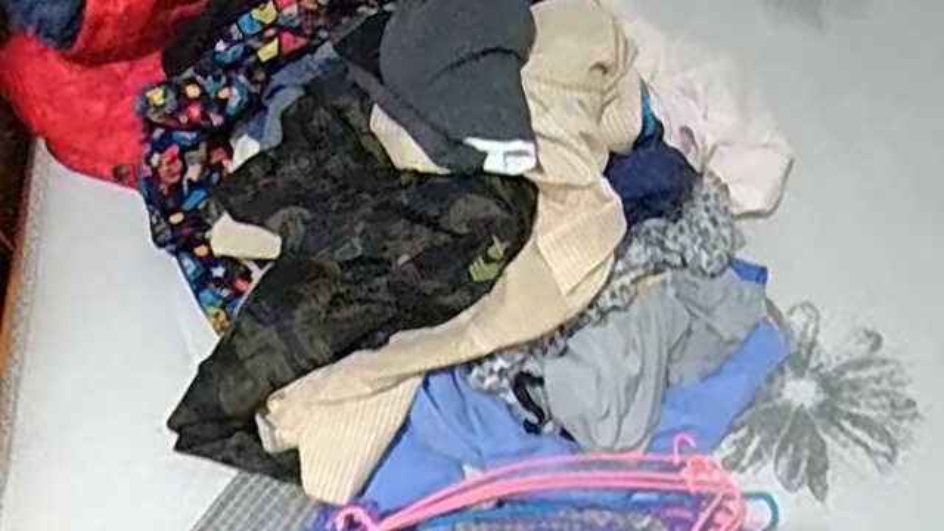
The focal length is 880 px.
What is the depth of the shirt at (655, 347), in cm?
83.6
